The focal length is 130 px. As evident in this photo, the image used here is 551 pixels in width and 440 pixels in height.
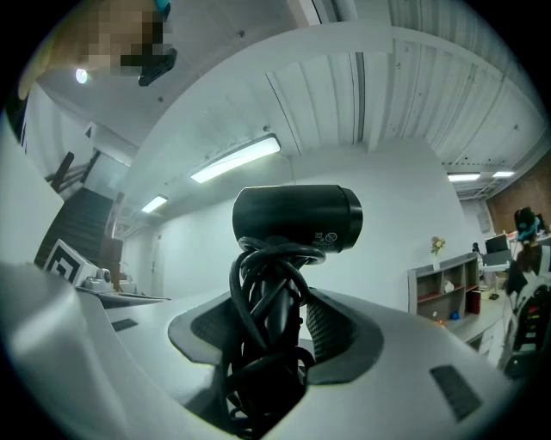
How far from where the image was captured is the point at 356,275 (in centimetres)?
102.6

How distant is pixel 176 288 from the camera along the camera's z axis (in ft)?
6.274

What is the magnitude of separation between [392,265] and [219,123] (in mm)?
2215

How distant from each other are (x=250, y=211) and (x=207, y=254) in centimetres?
202.2

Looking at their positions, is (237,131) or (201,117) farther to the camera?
(237,131)

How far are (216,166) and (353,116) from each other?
5.306 feet

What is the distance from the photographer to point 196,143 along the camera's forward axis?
51.90 inches

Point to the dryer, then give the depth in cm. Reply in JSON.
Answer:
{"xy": [297, 219], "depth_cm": 11.5}

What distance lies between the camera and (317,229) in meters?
0.114

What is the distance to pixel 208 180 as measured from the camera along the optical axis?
80.45 inches

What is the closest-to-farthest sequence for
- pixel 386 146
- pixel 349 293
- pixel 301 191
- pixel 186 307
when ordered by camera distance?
pixel 301 191 < pixel 349 293 < pixel 386 146 < pixel 186 307

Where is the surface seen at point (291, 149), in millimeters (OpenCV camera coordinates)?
(196, -947, 1582)

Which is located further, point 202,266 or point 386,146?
point 202,266

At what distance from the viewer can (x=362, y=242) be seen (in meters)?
1.087

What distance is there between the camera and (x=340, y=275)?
3.555 feet

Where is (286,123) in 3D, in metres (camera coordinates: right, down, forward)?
(0.105, -1.066, 1.209)

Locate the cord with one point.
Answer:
(263, 292)

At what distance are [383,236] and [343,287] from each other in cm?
61.0

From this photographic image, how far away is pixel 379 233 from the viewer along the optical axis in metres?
1.042
